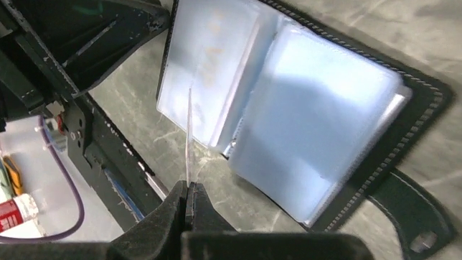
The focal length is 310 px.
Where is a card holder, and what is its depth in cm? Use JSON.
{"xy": [314, 110], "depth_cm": 15.2}
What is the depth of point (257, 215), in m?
0.215
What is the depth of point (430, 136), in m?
0.129
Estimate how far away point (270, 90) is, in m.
0.166
